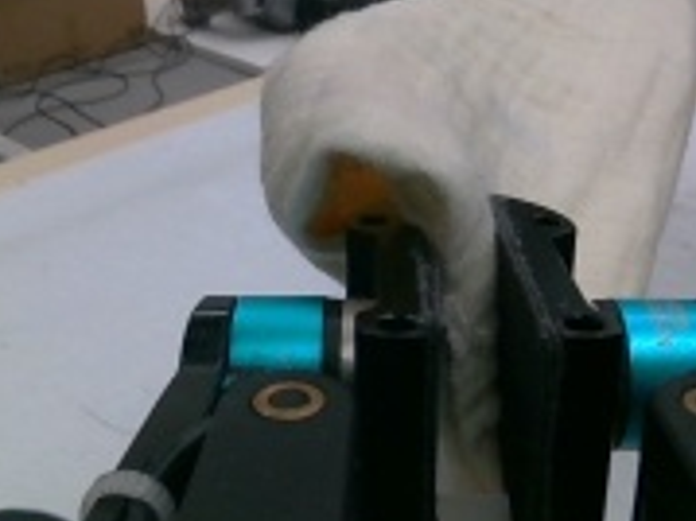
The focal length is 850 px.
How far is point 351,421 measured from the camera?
70 mm

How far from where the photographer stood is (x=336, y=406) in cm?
7.2

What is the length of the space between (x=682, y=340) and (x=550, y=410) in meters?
0.015

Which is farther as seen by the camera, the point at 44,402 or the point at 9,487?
the point at 44,402

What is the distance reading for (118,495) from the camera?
67mm

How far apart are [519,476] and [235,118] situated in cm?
50.5

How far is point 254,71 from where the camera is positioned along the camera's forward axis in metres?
2.446

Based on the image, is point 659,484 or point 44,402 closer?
point 659,484

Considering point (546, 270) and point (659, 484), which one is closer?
point (659, 484)

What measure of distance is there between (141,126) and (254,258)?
0.209 metres

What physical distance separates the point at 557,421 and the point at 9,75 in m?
2.554

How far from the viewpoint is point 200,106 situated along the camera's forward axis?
628mm

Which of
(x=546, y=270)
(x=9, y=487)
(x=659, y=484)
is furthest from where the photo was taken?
(x=9, y=487)

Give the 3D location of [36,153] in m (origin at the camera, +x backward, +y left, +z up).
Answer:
(-0.560, 0.205, 0.071)

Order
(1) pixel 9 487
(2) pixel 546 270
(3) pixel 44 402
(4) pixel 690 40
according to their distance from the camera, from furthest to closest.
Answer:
(3) pixel 44 402 → (1) pixel 9 487 → (4) pixel 690 40 → (2) pixel 546 270

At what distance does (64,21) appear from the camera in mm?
2441

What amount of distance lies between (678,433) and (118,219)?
42.0 cm

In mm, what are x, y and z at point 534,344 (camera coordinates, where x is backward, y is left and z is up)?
(-84, -19, -8)

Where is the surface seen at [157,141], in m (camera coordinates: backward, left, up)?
(-0.540, 0.121, 0.076)

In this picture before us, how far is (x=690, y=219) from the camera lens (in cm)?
45.7

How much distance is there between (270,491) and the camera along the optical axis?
0.203 ft

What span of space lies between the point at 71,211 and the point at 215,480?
42.9cm

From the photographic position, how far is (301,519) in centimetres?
5.9
